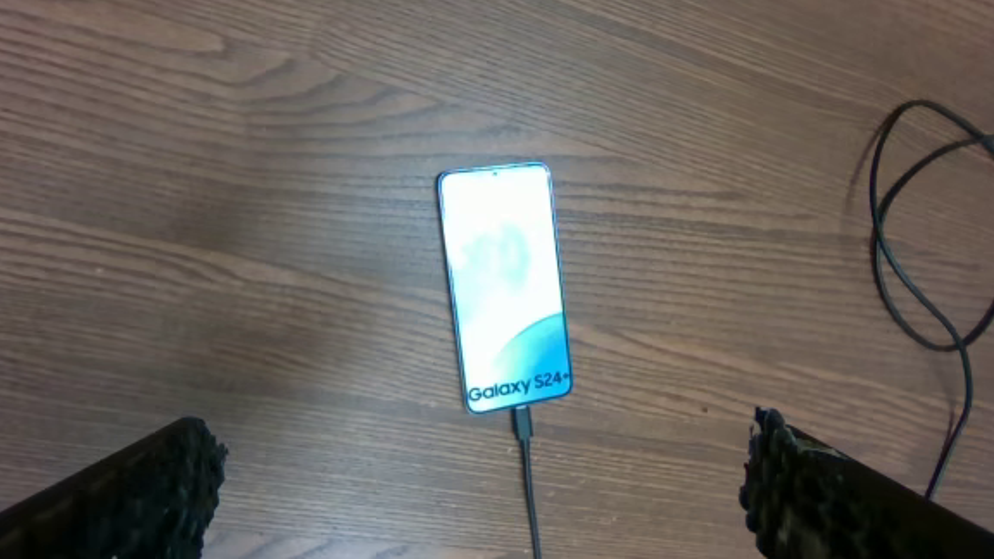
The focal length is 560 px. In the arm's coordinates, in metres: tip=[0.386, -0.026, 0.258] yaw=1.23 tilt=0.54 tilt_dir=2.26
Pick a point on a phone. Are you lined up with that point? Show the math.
Phone: pixel (496, 197)
Spot straight below the gripper: (359, 300)
Offset right in the image ≈ 0.084 m
Offset up in the image ≈ 0.066 m
Image right, in the arm's axes = (cos(yaw), sin(yaw)) = (cos(1.23), sin(1.23)) = (0.334, 0.942)
Image up, in the arm's axes = (-sin(yaw), cos(yaw)) = (-0.942, 0.334)
Move = offset right × image right + offset up × image up = 0.084 × (0.334, 0.942) + 0.066 × (-0.942, 0.334) = (-0.034, 0.101) m
Goal = tip + move = (0.386, -0.026) + (-0.034, 0.101) = (0.352, 0.075) m
Length of the move = √((-0.034)² + 0.101²) = 0.107 m
Lined up (within 0.02 m)? 0.107 ≥ 0.02, so no
